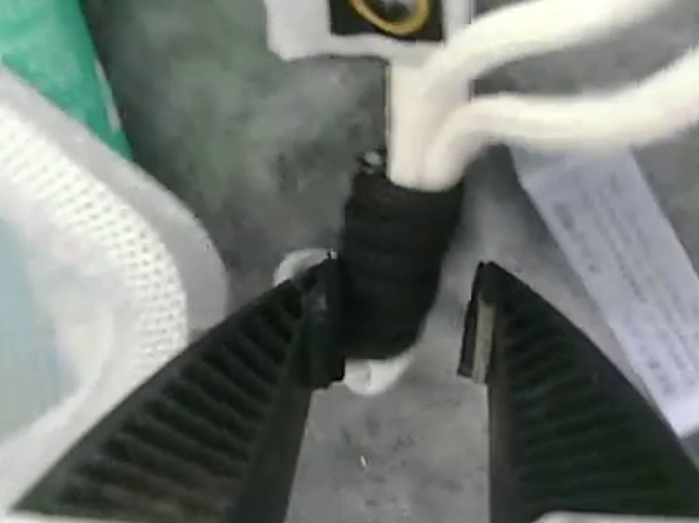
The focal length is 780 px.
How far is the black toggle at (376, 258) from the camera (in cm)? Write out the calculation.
Physical span ≈ 1.7 cm
Opposite edges: (337, 247), (438, 276)
Apparent span = √((438 − 337)² + (276 − 247)²) = 105 px
Depth = focal length × physical span ÷ apparent span = 780 × 1.7 ÷ 105 = 12.6 cm
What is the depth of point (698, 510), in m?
0.081
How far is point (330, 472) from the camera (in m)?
0.164
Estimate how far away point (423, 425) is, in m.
0.159
